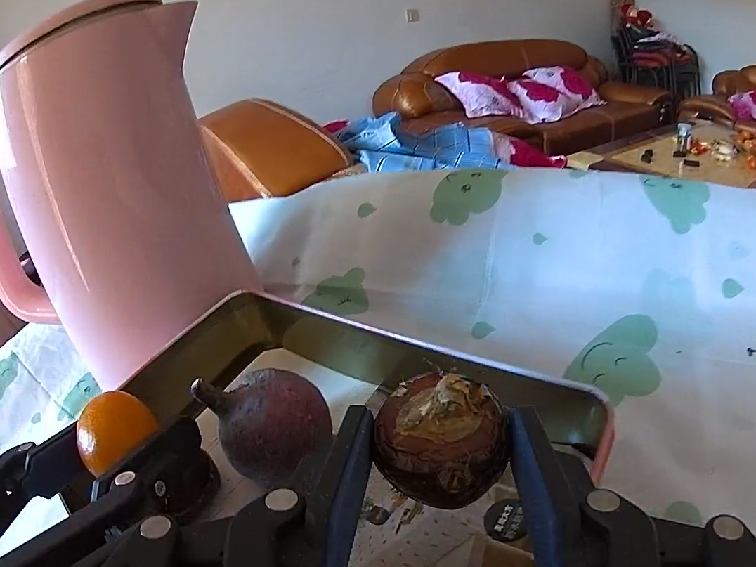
[request] If the column index for the purple fruit at (275,416) were accidentally copied from the dark brown round fruit at (442,445), would it be too large or too small, with columns numbered left to right?
A: too small B: too large
[reply] B
[request] After a top-bottom mirror of this image, would the tall pink plastic kettle sit in the left or right half?
A: right B: left
[reply] B
[request] If a lamp at the camera lit two equally pale objects, which would get less light, the dark brown round fruit at (442,445) or the tall pink plastic kettle?
A: the tall pink plastic kettle B: the dark brown round fruit
[reply] A
[request] Switching sharp focus from the dark brown round fruit at (442,445) to the tall pink plastic kettle, should the focus distance move farther or nearer?
A: nearer B: farther
[reply] B
[request] In photo terms, if a rope tied to the tall pink plastic kettle is pulled leftwards, does the tall pink plastic kettle move away from the centre or toward the centre?
A: away from the centre B: toward the centre
[reply] A
